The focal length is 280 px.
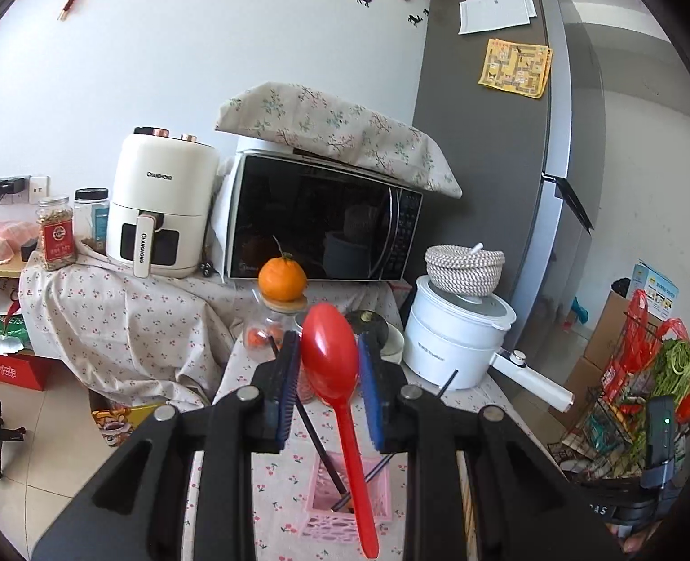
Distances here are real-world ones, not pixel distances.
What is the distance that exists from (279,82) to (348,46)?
22.12 inches

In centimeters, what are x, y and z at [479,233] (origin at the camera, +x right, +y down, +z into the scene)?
(38.2, -12.9, 70.8)

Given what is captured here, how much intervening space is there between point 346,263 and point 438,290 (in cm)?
21.8

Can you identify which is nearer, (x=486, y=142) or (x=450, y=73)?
(x=486, y=142)

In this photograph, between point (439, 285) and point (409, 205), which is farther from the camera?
point (409, 205)

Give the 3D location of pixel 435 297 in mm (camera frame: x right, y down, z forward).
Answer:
(169, 32, 499)

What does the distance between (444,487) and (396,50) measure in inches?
46.44

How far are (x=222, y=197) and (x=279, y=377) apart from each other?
52.5cm

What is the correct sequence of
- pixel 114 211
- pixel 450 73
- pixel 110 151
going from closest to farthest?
pixel 114 211
pixel 110 151
pixel 450 73

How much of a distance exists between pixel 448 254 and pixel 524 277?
10.65 inches

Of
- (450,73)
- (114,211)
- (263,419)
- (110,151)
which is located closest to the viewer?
(263,419)

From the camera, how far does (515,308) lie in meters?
0.615

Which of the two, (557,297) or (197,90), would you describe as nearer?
(197,90)

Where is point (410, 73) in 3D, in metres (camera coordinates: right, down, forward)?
(0.269, -0.793, 0.831)

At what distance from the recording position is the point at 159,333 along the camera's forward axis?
18.00 inches

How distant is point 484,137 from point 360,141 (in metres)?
0.438

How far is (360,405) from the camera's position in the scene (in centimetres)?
44.0

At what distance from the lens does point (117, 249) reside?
0.415 m

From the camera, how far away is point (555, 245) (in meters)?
0.542

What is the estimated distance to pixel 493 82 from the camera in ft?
1.899

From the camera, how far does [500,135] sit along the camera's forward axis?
0.614m

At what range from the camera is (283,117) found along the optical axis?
1.327ft

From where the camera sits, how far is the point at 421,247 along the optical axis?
35.10 inches
